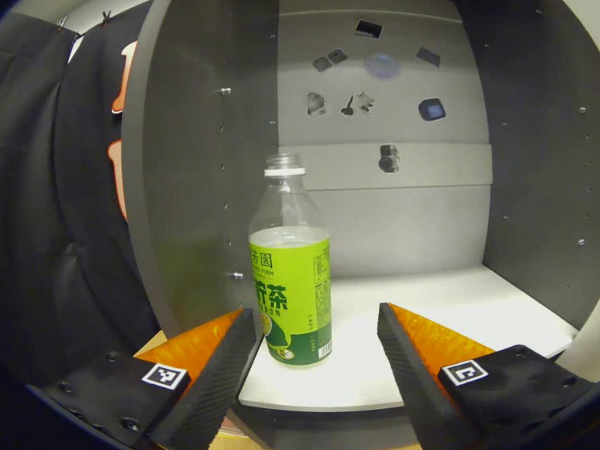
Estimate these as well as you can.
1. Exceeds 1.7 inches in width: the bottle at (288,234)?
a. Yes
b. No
a.
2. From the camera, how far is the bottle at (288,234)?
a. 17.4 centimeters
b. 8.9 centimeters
a.
